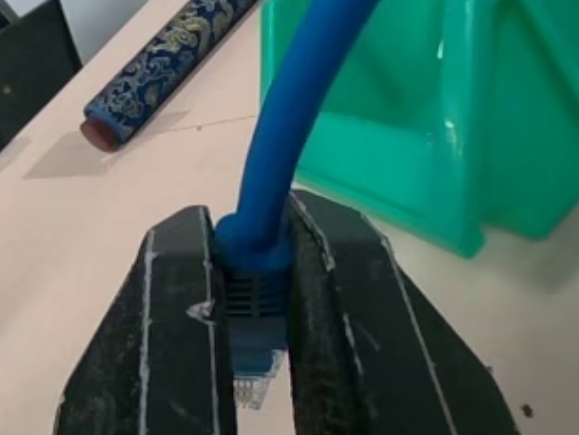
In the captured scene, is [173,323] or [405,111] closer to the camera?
[173,323]

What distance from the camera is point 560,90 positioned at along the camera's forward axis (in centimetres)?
20.1

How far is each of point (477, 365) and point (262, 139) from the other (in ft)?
0.094

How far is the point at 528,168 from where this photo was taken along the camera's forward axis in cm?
20.5

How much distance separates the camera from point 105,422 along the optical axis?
6.1cm

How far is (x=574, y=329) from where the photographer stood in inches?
7.42

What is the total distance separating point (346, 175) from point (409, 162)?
33 mm

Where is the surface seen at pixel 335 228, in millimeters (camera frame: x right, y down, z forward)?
(5, 1, 84)

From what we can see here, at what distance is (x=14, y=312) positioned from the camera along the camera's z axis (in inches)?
15.85

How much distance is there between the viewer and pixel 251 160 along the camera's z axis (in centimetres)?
7.8

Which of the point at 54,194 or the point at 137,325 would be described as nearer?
the point at 137,325

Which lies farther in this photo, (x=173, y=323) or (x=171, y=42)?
(x=171, y=42)

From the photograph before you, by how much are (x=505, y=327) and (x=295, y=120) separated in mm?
143

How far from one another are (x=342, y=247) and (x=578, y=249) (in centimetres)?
14.2

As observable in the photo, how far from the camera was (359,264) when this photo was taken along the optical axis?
0.255ft

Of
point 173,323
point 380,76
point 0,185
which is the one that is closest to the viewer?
point 173,323

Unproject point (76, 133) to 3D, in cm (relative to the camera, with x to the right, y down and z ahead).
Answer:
(-17.8, -6.9, 60.6)

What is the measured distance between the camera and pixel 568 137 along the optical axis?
207mm

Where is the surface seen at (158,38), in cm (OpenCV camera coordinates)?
(-9.4, -12.8, 52.2)

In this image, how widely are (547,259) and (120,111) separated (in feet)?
1.142

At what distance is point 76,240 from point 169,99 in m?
0.137

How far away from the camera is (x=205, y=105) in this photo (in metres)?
0.465

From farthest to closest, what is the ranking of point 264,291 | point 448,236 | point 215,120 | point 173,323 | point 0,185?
1. point 0,185
2. point 215,120
3. point 448,236
4. point 264,291
5. point 173,323
